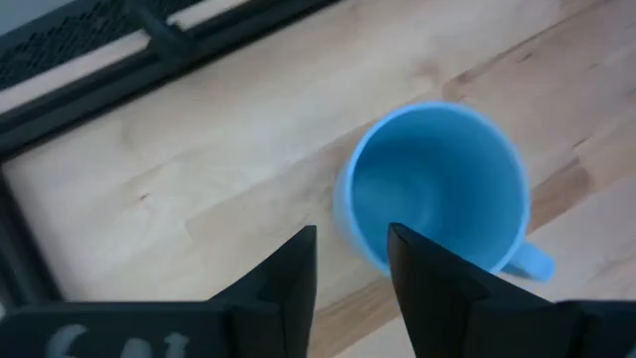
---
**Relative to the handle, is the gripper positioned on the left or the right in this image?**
left

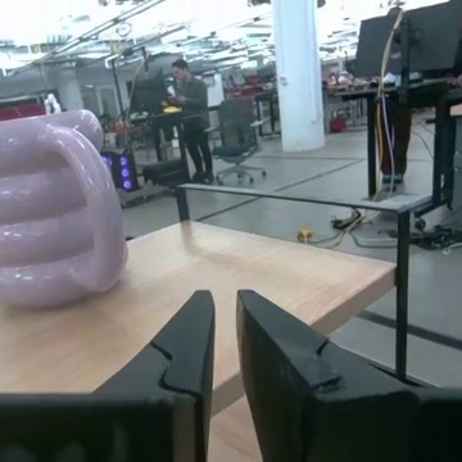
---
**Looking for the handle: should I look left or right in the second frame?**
left

